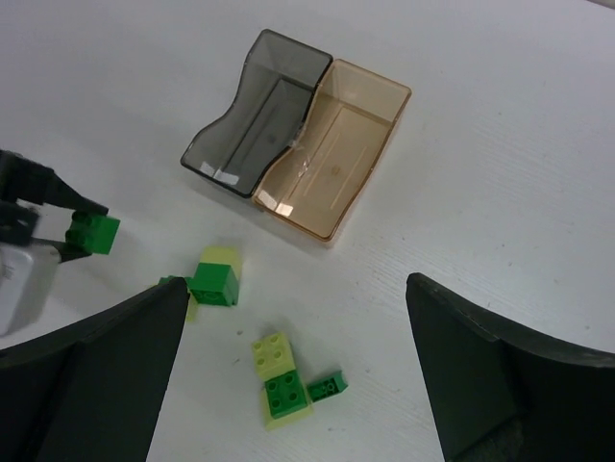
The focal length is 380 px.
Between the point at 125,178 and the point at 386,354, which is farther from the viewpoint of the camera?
the point at 125,178

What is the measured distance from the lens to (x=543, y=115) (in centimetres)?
38.7

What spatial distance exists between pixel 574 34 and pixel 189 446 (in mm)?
577

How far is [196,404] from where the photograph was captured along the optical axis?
1.207 feet

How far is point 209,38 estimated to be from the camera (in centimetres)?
45.3

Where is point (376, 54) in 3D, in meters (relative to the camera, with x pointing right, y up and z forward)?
(0.075, 0.201, 0.423)

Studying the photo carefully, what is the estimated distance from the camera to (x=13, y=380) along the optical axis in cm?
6.3

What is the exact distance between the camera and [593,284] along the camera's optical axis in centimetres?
34.9

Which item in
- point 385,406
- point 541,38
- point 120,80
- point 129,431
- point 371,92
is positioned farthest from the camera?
point 120,80

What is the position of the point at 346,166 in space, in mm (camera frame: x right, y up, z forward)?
(39, 70, 398)

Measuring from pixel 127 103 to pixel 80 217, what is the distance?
0.20m

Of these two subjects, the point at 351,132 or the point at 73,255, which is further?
the point at 351,132

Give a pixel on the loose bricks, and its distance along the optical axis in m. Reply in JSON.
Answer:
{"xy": [283, 383], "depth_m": 0.333}

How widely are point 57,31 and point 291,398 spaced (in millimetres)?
531

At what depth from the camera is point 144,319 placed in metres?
0.11

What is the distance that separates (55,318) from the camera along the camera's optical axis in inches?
15.87

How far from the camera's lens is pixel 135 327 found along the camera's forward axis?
0.10 metres

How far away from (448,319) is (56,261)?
18.0 cm
